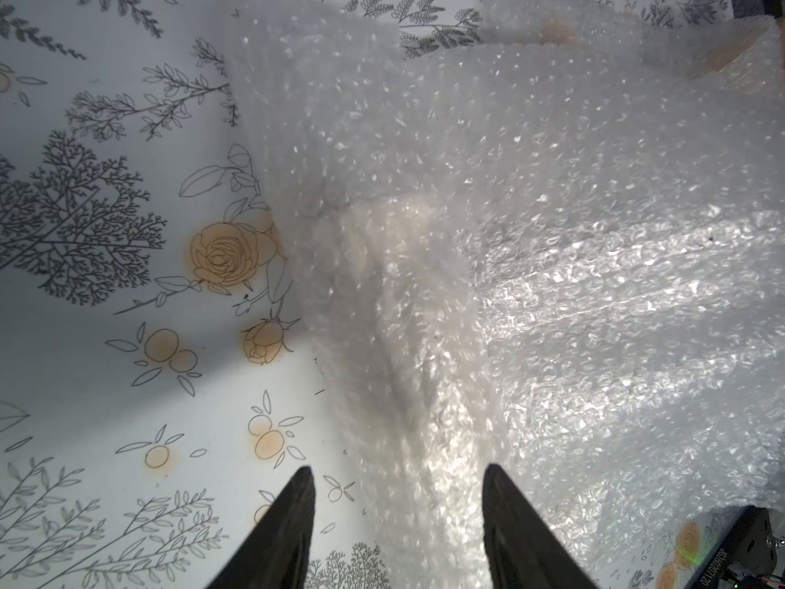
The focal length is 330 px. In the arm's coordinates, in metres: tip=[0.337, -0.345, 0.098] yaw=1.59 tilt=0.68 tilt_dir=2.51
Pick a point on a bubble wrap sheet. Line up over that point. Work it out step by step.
Bubble wrap sheet: pixel (571, 238)
Where the gripper would land: (326, 410)
Offset right in the picture ≈ 0.090 m
Offset up in the picture ≈ 0.075 m
Picture right, in the arm's axes = (cos(yaw), sin(yaw)) = (cos(1.59), sin(1.59)) = (-0.019, 1.000)
Picture up, in the arm's axes = (-sin(yaw), cos(yaw)) = (-1.000, -0.019)
Move = offset right × picture right + offset up × picture up = 0.090 × (-0.019, 1.000) + 0.075 × (-1.000, -0.019) = (-0.077, 0.089) m
Target = tip + move = (0.337, -0.345) + (-0.077, 0.089) = (0.260, -0.256) m
Length of the move = √((-0.077)² + 0.089²) = 0.118 m
Lined up to begin with (within 0.02 m)? 0.118 ≥ 0.02, so no
